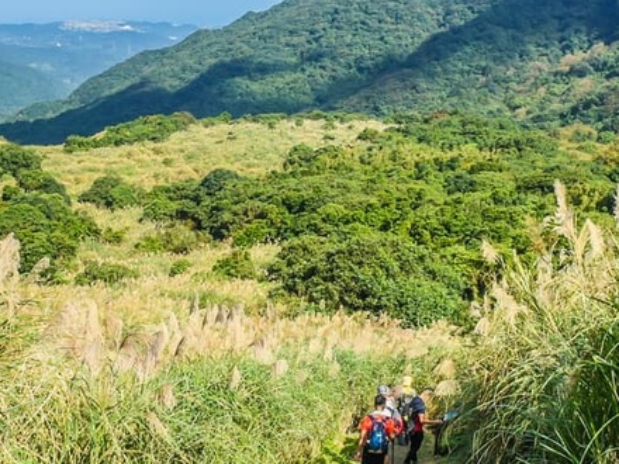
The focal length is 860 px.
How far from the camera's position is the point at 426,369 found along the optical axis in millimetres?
16563

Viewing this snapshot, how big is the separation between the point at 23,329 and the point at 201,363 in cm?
336

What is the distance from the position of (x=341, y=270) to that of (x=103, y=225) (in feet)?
45.5

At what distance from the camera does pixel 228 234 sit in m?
35.9

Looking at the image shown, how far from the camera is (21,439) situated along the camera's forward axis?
518 cm

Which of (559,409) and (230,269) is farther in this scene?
(230,269)

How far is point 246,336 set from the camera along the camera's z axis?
11.1m

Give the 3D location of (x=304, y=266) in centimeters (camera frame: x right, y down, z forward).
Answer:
(-20, 110, 2735)

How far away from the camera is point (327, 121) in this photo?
2805 inches

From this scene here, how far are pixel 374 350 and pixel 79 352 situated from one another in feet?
36.0

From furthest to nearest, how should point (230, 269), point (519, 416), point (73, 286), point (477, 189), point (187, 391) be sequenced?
point (477, 189)
point (230, 269)
point (73, 286)
point (187, 391)
point (519, 416)

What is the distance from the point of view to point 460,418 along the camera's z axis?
840 centimetres

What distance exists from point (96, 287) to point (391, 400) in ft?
38.8

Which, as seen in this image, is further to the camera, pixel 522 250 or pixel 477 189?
pixel 477 189

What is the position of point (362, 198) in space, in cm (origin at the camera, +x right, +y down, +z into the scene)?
(231, -148, 3924)

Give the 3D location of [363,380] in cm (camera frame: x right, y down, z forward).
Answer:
(90, 254, 1476)

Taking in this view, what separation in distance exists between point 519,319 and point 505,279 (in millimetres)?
1282

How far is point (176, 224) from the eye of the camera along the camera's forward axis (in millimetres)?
37032

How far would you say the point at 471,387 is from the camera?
868 centimetres

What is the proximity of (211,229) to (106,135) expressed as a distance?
30.8m

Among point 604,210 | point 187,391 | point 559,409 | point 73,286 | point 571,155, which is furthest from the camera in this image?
point 571,155

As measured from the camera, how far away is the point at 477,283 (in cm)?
2829

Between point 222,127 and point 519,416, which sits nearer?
point 519,416
